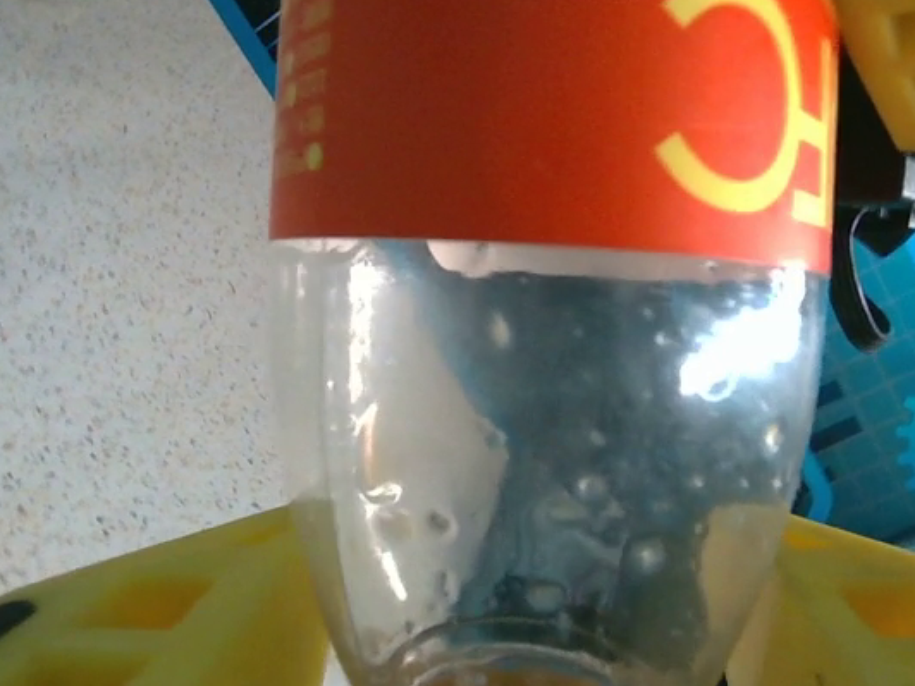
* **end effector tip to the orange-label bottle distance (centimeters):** 6.4
